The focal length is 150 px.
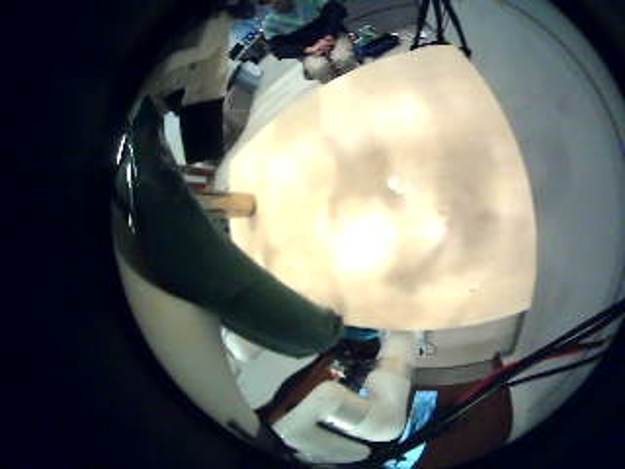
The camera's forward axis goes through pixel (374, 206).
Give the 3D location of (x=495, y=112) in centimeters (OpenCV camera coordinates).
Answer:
(28.4, -22.4, 24.3)

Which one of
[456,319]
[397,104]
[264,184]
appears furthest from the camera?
[264,184]

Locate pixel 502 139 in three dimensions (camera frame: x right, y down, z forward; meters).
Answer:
(0.286, -0.150, 0.242)

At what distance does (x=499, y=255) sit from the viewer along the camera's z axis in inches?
9.55

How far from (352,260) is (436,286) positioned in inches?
8.04

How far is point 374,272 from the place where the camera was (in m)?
0.33

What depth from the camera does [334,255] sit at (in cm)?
36.2

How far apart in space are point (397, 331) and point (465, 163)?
0.45m

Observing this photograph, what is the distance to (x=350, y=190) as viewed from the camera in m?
0.35

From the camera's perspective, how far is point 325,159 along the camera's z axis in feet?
1.26

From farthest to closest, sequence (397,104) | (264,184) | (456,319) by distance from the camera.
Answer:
1. (264,184)
2. (397,104)
3. (456,319)

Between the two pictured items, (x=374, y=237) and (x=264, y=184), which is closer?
(x=374, y=237)

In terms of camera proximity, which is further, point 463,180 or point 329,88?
point 329,88

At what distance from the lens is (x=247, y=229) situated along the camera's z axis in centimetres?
52.5

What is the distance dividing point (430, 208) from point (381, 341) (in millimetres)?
412

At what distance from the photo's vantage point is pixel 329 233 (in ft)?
1.21

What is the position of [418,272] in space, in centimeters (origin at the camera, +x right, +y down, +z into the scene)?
(9.4, 14.4, 29.4)

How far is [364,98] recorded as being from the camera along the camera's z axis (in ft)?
1.16

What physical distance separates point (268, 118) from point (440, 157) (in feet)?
7.80

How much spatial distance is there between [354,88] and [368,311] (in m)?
0.63

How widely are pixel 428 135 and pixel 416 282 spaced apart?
327mm

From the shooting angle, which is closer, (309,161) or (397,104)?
(397,104)

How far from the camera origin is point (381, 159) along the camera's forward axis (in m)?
0.33
